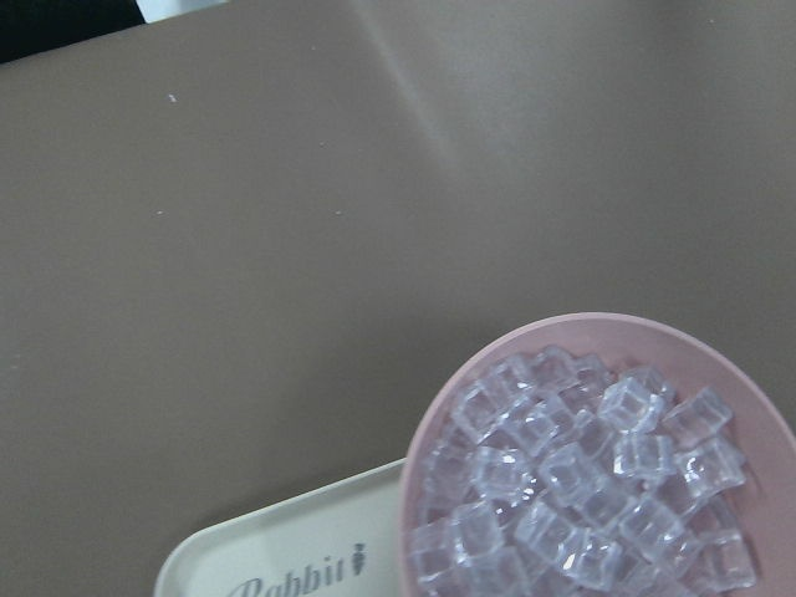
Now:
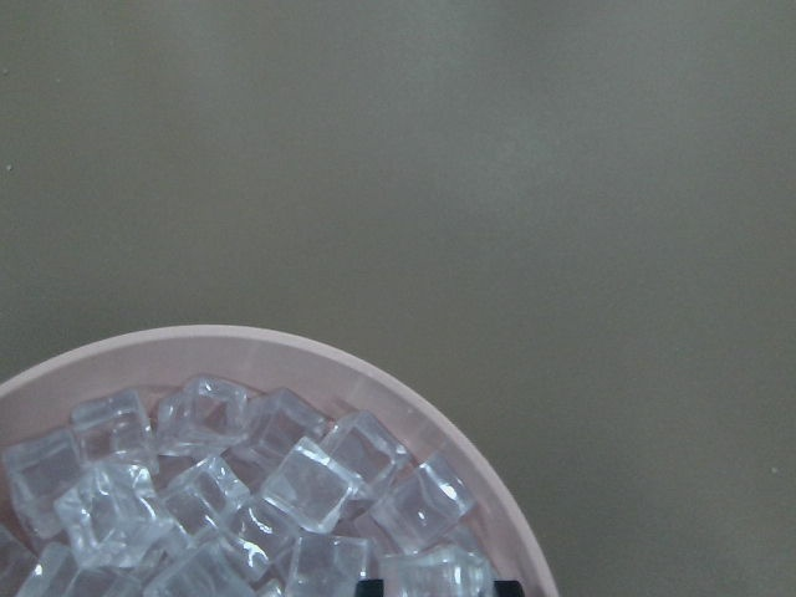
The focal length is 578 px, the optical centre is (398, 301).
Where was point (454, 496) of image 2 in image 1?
[719, 415]
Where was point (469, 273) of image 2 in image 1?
[657, 280]
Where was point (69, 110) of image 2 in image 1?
[366, 172]
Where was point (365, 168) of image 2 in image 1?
[576, 209]
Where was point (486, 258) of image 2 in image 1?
[668, 269]
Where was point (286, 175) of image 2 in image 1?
[524, 216]
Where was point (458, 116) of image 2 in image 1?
[634, 171]
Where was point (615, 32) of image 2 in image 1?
[733, 109]
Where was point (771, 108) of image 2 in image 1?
out of view
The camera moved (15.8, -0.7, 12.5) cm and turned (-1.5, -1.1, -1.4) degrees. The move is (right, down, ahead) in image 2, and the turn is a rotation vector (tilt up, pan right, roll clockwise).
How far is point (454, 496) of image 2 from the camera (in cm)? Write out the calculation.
In image 1: (719, 415)
Lens distortion: small
Corrected for the turn = (719, 415) rotated by (1.5, 1.1, 1.4) degrees = (729, 408)
Shift in x = 729 - 454 = 275 px
Pixels from centre = 729 - 398 = 331 px
Depth = (focal length · move right - pixels from centre · move ahead) / shift = (578 · 15.8 - 331 · 12.5) / 275 = (9132.4 - 4137.5) / 275 = 4994.9 / 275 = 18.2 cm
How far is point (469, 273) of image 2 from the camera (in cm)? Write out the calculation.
In image 1: (657, 280)
Lens distortion: small
Corrected for the turn = (657, 280) rotated by (1.5, 1.1, 1.4) degrees = (671, 271)
Shift in x = 671 - 469 = 202 px
Pixels from centre = 671 - 398 = 273 px
Depth = (focal length · move right - pixels from centre · move ahead) / shift = (578 · 15.8 - 273 · 12.5) / 202 = (9132.4 - 3412.5) / 202 = 5719.9 / 202 = 28.3 cm
